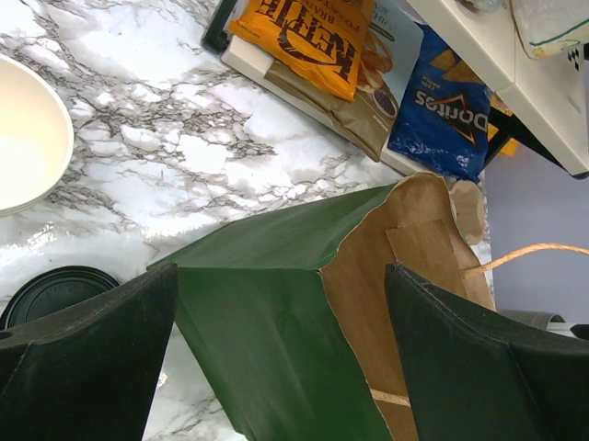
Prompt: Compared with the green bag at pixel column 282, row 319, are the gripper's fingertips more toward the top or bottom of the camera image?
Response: top

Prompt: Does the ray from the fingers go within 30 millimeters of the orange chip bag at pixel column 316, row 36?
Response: nope

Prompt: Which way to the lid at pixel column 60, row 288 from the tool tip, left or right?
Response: left

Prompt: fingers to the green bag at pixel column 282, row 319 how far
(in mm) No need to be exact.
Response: 40

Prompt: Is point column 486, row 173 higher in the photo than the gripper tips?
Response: yep

